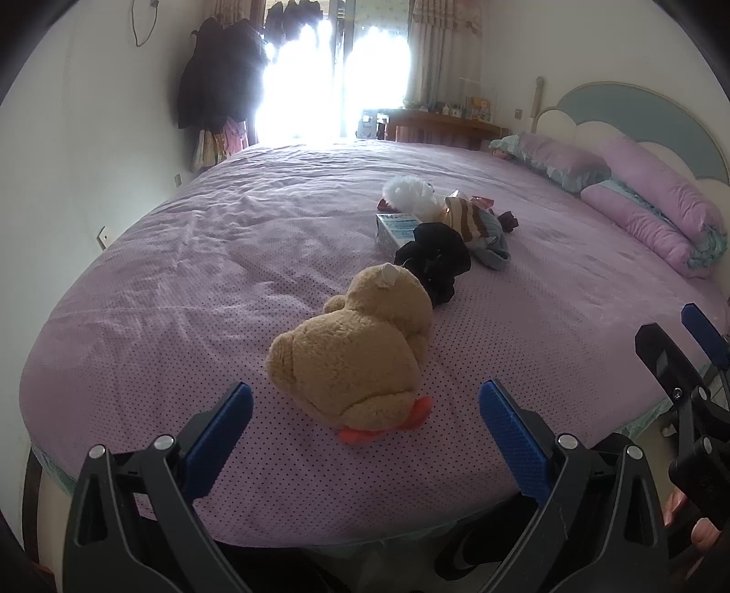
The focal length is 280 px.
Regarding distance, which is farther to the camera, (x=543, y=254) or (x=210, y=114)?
(x=210, y=114)

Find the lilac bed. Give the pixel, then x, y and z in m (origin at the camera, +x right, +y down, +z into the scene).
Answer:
[183, 283], at (-0.201, -0.023, 0.261)

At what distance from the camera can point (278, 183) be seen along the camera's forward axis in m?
0.58

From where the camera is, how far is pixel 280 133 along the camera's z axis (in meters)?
2.34

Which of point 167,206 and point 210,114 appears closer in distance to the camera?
point 167,206

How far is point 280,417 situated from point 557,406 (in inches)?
8.62

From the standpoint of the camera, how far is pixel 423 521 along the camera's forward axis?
0.15 meters

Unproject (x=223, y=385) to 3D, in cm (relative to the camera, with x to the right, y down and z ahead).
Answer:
(-10.4, 5.9, 18.0)

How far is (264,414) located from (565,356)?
0.27m

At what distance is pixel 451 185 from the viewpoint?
0.66 metres

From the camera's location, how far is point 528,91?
1432 millimetres

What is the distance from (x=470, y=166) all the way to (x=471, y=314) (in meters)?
0.99

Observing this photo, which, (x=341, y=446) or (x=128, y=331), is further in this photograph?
(x=128, y=331)

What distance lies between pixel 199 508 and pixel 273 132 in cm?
298.4

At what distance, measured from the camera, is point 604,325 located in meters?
0.26

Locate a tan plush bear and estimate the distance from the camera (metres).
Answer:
(356,347), 0.155 metres

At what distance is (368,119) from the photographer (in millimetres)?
1936

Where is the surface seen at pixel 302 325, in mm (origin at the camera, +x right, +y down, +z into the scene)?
(-41, 14, 176)

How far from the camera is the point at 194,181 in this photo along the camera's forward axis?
650 millimetres
